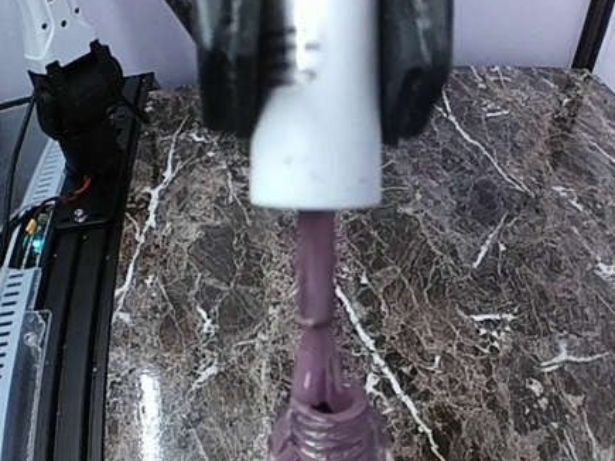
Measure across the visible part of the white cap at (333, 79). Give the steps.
Actual size ≈ 1.3 cm
Edge pixels: (267, 79), (378, 79)
Size in the image = 378 − 267 = 111 px
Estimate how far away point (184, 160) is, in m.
0.52
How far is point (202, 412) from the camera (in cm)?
33.2
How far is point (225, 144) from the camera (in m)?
0.53
